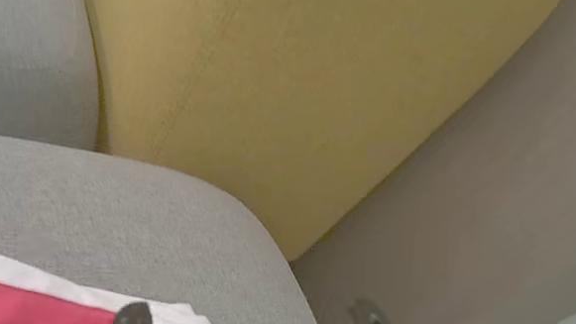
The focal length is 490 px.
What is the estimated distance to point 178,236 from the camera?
30.2 centimetres

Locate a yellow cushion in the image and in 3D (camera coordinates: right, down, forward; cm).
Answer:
(299,29), at (0.7, -9.4, 39.0)

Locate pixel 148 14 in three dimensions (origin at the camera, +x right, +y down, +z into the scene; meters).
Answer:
(-0.120, -0.124, 0.447)

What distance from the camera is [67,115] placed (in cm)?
42.5

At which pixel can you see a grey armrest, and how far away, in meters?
(161,217), 0.306 meters

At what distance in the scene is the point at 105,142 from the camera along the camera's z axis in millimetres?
469

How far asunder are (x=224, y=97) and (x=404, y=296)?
1.044ft

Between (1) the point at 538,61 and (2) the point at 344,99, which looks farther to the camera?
(1) the point at 538,61

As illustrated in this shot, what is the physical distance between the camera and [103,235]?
265 millimetres

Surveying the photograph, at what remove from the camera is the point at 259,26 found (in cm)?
38.9

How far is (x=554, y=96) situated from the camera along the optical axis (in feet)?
1.585

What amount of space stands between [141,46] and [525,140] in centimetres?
36.4

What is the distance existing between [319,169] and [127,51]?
21.2 cm

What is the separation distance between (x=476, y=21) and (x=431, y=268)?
0.824 feet

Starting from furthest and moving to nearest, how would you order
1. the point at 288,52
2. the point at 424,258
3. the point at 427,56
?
1. the point at 424,258
2. the point at 427,56
3. the point at 288,52

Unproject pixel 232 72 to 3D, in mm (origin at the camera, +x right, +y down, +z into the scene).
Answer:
(-45, -69, 410)

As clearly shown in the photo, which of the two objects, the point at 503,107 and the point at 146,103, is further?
the point at 503,107

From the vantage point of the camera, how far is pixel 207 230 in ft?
1.064

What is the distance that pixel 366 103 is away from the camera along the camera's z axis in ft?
1.510
